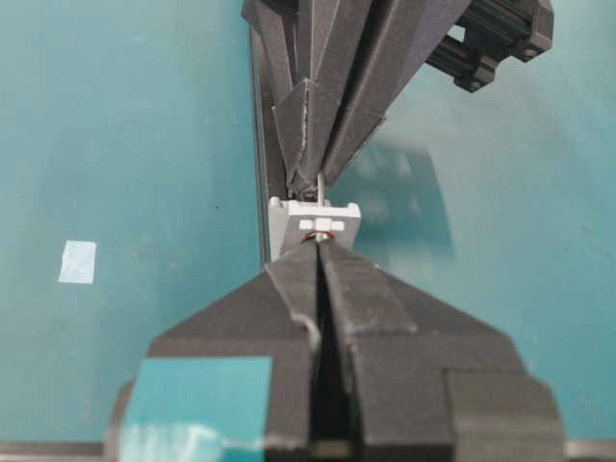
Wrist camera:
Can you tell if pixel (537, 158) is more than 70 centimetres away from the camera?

No.

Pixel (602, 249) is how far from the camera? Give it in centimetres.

About 26.5 centimetres from the camera.

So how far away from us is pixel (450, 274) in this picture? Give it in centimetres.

About 24.0 centimetres from the camera.

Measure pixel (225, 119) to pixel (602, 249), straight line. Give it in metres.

Around 0.170 metres.

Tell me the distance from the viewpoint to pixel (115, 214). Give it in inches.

Estimated at 8.9 inches.

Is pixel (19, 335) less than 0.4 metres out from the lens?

Yes.

